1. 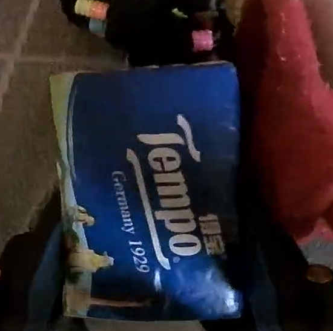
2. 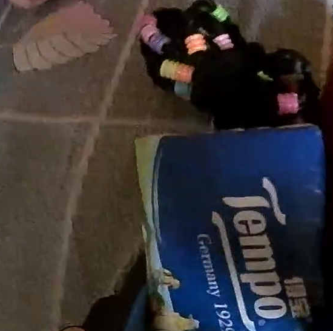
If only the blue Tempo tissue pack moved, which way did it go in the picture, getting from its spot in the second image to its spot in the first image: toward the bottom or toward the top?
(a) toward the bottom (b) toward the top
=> (b)
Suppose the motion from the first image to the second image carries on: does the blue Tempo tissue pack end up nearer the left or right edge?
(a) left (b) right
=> (b)
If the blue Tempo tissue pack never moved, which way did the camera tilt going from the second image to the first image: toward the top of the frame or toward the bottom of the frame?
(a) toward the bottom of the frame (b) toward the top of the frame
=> (a)
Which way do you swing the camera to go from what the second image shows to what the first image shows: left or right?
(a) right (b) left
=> (a)
